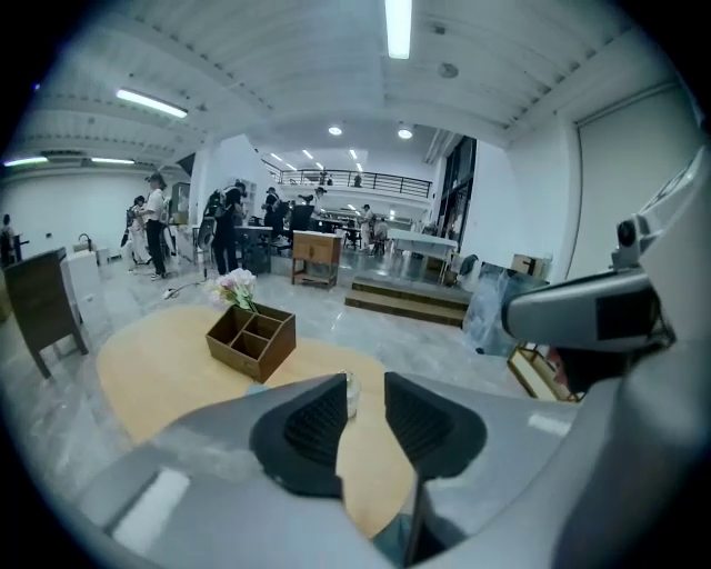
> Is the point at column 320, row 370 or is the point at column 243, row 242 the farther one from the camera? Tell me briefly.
Probably the point at column 243, row 242.
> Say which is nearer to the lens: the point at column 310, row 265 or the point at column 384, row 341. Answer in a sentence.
The point at column 384, row 341 is in front.
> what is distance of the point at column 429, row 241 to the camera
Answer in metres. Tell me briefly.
Maybe 2.53 m.
